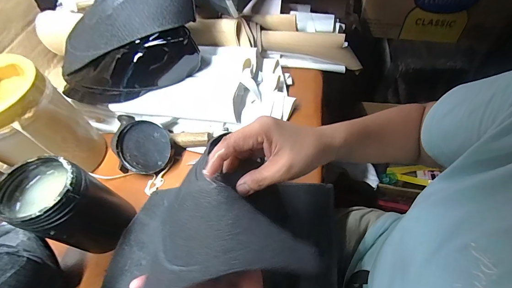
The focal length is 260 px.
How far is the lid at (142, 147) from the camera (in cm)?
46.8
